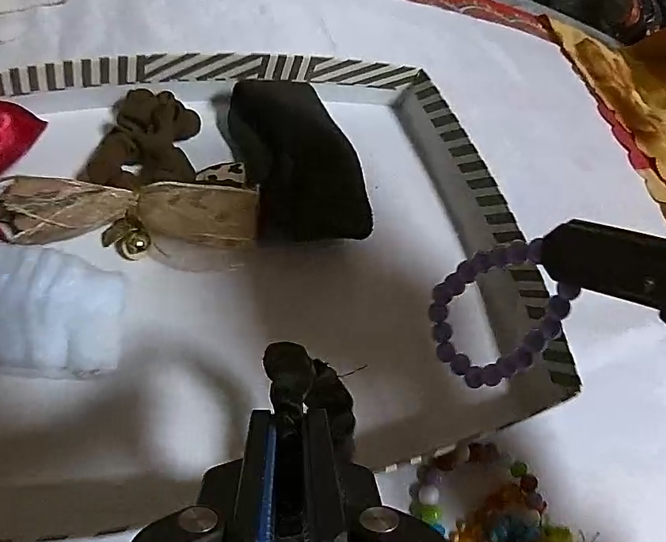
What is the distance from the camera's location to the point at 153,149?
8.81 inches

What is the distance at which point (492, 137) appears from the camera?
365 millimetres

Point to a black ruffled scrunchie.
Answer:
[314,382]

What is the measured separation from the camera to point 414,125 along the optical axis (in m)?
0.320

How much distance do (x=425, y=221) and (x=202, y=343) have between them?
5.94 inches

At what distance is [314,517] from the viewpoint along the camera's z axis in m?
0.076

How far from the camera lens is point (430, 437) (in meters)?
0.221

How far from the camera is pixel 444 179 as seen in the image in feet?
0.987

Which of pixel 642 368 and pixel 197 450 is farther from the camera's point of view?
pixel 642 368

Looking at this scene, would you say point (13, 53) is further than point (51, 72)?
Yes

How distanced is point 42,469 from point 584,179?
17.47 inches

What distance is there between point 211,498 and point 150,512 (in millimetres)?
102

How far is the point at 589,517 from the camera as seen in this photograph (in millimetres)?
230

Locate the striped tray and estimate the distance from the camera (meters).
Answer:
[457, 140], 0.291 meters

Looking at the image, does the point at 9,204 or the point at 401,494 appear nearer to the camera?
the point at 9,204

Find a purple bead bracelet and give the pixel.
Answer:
[489, 314]

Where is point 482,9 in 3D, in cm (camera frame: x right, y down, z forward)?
(18.5, -31.5, 50.8)

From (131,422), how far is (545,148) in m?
0.379

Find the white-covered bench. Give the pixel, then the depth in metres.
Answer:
(568, 101), 0.461 metres

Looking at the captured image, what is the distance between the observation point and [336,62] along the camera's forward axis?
281mm

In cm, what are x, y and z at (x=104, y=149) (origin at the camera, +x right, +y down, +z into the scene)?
(-11.2, -6.2, 21.8)
